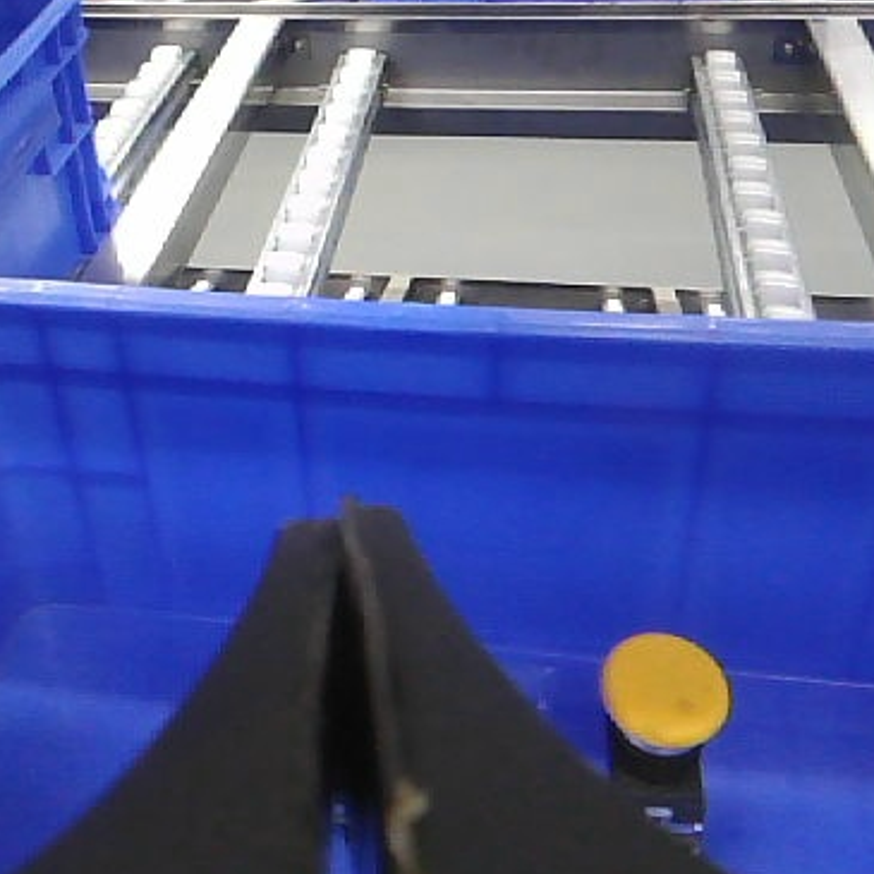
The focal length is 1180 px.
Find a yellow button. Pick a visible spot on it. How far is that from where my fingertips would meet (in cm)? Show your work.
Where the fingertips would meet: pixel (348, 605), depth ≈ 11.7 cm
Yellow button: pixel (664, 686), depth ≈ 36.9 cm
Forward = object depth − fingertip depth = 36.9 − 11.7 = 25.2 cm
Right of the fingertips ≈ 10.5 cm
Down from the fingertips ≈ 9.4 cm
Total distance = √(forward² + right² + down²) = √(25.2² + 10.5² + 9.4²) = 28.9 cm
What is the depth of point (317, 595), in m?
0.095
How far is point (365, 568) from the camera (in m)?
0.099
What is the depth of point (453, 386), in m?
0.406
